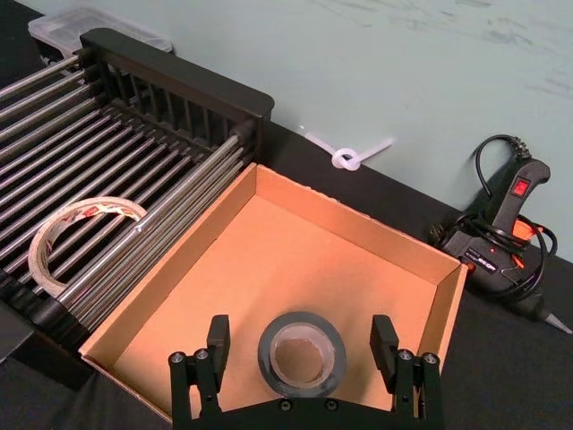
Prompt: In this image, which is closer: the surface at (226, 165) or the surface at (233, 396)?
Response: the surface at (233, 396)

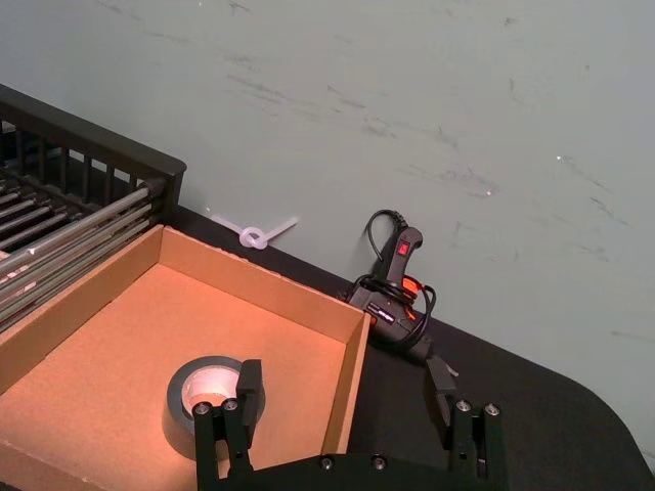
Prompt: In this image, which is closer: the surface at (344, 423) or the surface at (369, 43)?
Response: the surface at (344, 423)

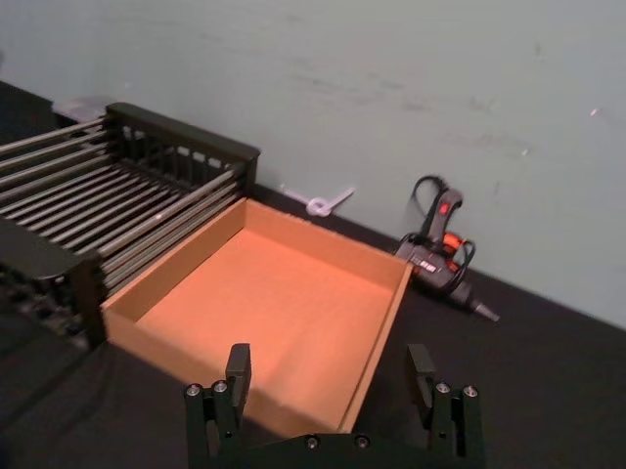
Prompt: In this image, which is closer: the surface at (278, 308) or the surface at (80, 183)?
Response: the surface at (278, 308)

